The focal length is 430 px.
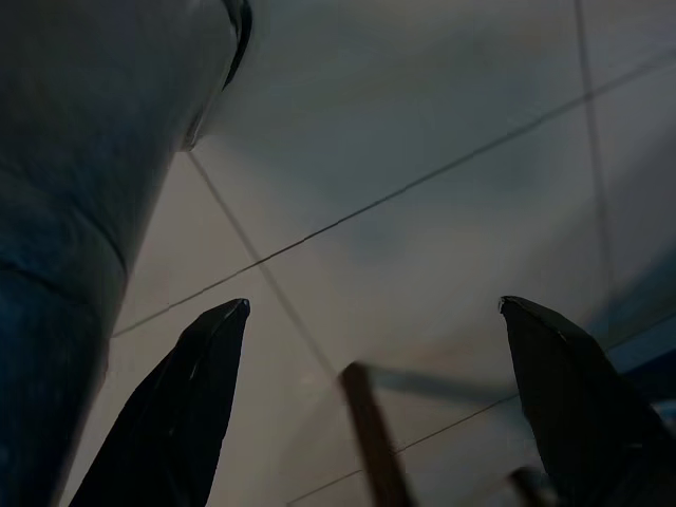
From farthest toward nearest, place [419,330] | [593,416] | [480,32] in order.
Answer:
[419,330] → [480,32] → [593,416]

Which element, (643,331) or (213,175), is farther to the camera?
(643,331)

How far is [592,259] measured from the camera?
83.4 centimetres

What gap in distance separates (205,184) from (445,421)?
26.87 inches

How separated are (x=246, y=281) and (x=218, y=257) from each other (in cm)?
6.2

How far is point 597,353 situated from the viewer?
8.3cm

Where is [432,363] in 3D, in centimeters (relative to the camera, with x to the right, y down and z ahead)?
(18.4, 22.5, 84.2)

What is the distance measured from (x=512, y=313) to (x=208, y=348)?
0.074 metres

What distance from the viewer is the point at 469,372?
0.864 meters

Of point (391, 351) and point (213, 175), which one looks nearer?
point (213, 175)

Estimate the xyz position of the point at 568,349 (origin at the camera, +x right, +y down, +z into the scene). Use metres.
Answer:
(0.045, 0.020, 0.085)

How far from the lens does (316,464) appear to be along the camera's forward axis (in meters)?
0.891

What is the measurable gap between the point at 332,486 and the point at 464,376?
367mm

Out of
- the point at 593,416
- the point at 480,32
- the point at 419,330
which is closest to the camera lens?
the point at 593,416

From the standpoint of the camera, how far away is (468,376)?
0.866m

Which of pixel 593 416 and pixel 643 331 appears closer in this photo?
pixel 593 416

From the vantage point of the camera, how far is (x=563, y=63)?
63.0 cm

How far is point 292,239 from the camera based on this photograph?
65.5 cm

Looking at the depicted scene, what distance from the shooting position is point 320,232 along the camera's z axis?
2.171ft

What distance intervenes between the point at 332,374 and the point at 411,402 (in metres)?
0.185

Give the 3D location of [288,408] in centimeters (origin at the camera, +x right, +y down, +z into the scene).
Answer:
(-9.3, 30.5, 82.6)

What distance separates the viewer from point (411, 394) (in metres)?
0.861

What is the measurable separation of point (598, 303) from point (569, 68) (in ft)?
1.562
